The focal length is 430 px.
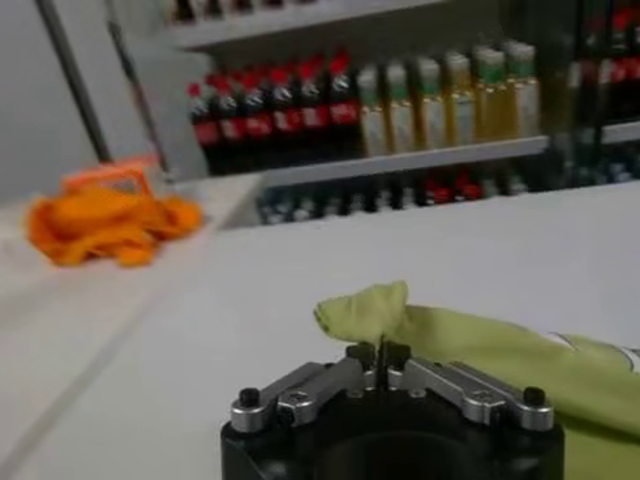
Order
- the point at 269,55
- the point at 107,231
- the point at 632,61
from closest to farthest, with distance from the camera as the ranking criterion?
the point at 107,231
the point at 632,61
the point at 269,55

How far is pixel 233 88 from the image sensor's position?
3.559 ft

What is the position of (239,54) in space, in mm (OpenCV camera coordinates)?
(-241, -558, 1318)

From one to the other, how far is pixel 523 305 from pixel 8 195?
7.289 ft

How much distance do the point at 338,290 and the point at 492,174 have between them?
3.091 feet

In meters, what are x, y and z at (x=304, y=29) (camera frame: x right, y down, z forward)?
(-0.042, -0.599, 1.235)

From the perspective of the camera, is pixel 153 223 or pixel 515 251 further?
pixel 153 223

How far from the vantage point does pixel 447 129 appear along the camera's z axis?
1024 mm

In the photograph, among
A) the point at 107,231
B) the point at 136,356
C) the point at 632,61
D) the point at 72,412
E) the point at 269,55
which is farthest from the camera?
the point at 269,55

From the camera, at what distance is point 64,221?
2.165ft

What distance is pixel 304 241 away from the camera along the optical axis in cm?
54.6

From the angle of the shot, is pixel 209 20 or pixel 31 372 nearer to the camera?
pixel 31 372

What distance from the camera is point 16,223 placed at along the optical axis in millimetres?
850

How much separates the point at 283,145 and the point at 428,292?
782 mm

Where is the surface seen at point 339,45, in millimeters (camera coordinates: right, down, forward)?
(59, -566, 1255)

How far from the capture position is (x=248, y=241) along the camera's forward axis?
1.900 feet

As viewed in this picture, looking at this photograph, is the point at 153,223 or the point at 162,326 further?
the point at 153,223

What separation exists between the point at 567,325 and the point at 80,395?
403mm

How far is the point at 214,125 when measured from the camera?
1.102m

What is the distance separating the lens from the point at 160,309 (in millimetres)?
468

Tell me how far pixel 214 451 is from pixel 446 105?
36.54 inches

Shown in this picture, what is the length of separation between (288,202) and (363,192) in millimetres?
224

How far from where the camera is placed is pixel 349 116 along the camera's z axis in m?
1.039
